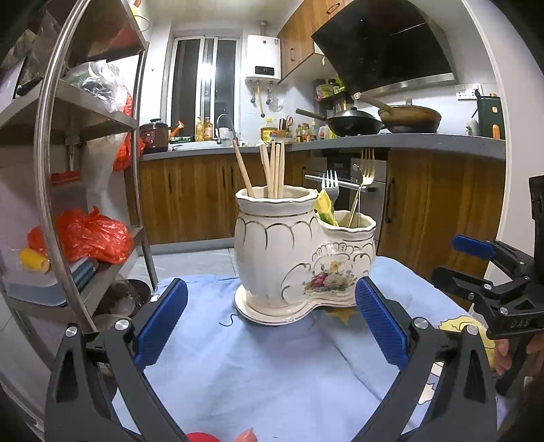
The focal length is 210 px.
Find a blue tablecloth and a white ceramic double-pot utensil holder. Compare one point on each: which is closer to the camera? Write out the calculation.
Blue tablecloth: pixel (272, 367), depth: about 16.3 cm
White ceramic double-pot utensil holder: pixel (299, 262), depth: about 18.9 cm
Comparison: 16.3 < 18.9
Answer: blue tablecloth
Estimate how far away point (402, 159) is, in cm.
51.8
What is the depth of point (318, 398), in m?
0.126
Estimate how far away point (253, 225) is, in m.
0.187
